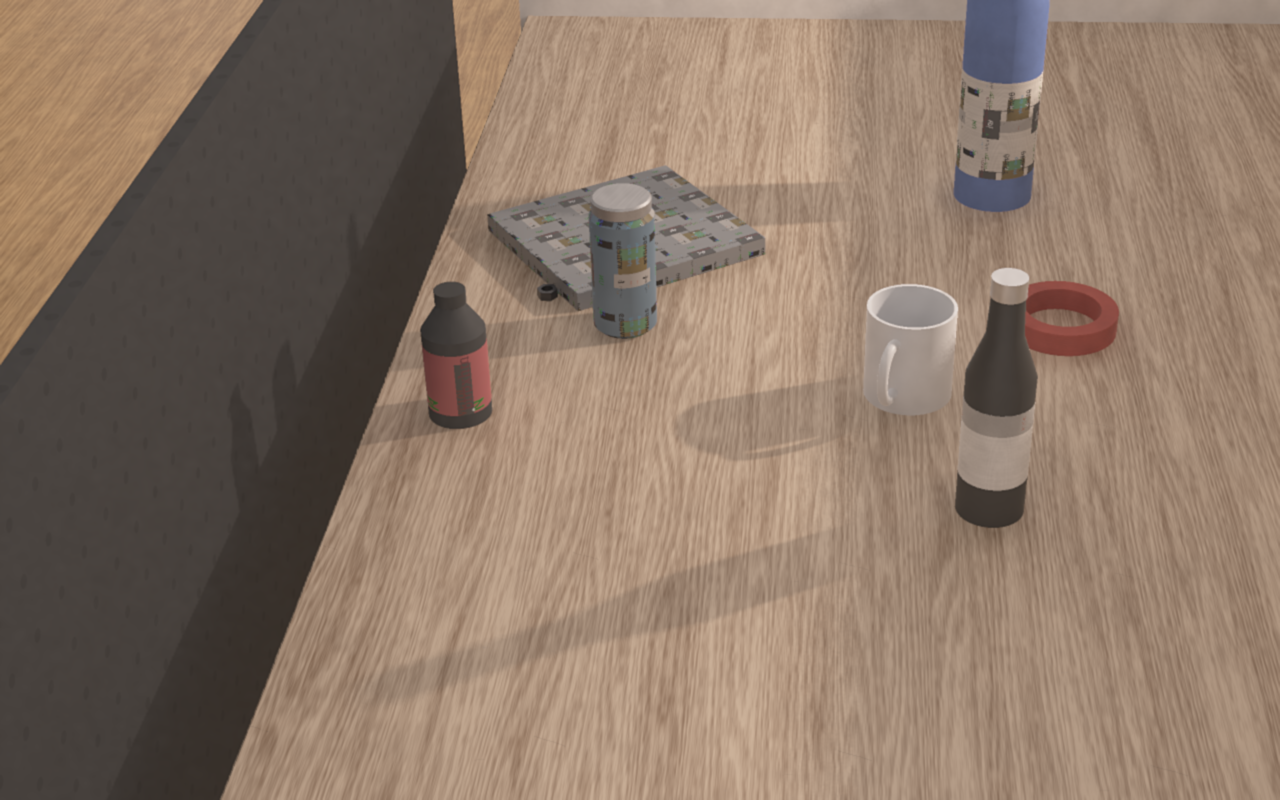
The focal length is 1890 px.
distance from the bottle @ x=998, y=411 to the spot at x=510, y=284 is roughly 2ft
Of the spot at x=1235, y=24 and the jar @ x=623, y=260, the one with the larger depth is the spot at x=1235, y=24.
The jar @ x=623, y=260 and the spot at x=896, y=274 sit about 1ft from each other.
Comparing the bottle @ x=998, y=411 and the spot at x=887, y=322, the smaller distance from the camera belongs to the bottle @ x=998, y=411.
